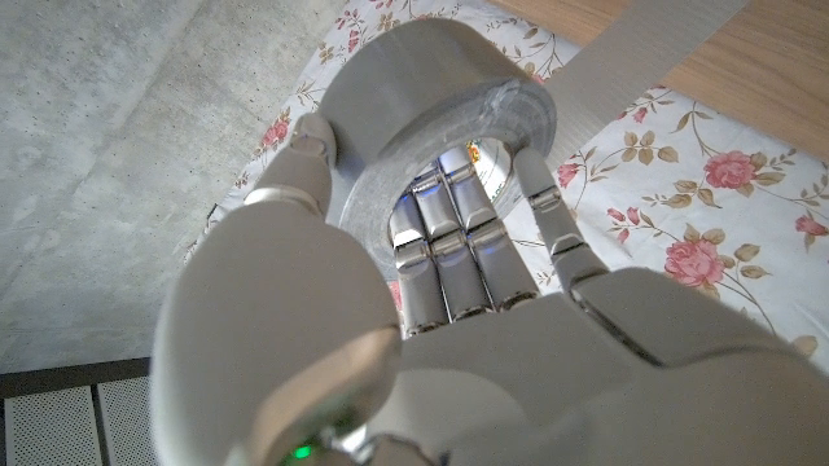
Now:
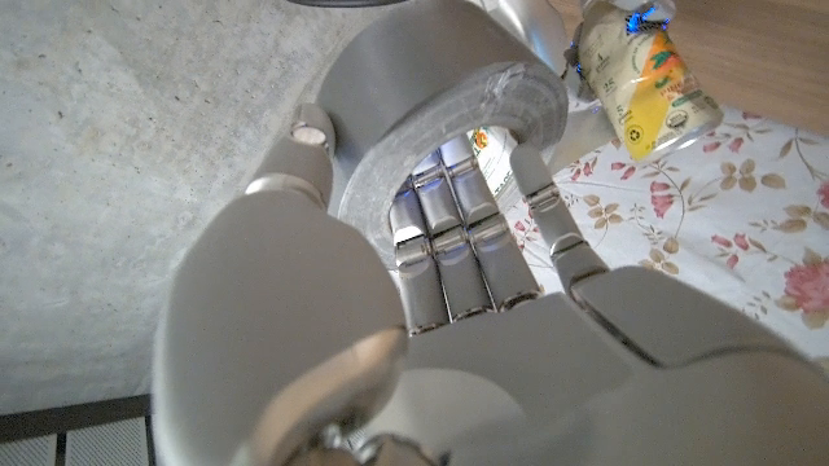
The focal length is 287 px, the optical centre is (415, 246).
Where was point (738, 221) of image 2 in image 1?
[633, 195]
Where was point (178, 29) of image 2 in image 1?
out of view
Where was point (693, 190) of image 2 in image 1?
[597, 161]
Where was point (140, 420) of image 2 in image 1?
out of view
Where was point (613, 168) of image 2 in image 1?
hidden
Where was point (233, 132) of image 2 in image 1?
[96, 49]
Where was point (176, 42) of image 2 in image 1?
out of view
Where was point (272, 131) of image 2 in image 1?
[157, 57]
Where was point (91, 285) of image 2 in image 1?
out of view
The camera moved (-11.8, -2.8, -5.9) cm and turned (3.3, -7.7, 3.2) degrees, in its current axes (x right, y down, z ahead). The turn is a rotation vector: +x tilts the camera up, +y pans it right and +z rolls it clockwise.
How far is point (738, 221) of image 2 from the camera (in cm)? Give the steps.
Match in image 1: (633, 195)
Lens distortion: small
With the camera's turn undone = (633, 195) rotated by (-3.3, 7.7, -3.2) degrees = (695, 192)
Shift in x = 695 - 738 = -43 px
Pixels from centre = 695 - 415 = 280 px
Depth = (focal length * move right - pixels from centre * move ahead) / shift = (287 * (-11.8) - 280 * (-5.9)) / (-43) = (-3386.6 - (-1652)) / (-43) = -1734.6 / (-43) = 40.3 cm
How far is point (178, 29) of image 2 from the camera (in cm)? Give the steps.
Match in image 1: out of view, so can't triangulate
Depth by eye: about 60.2 cm
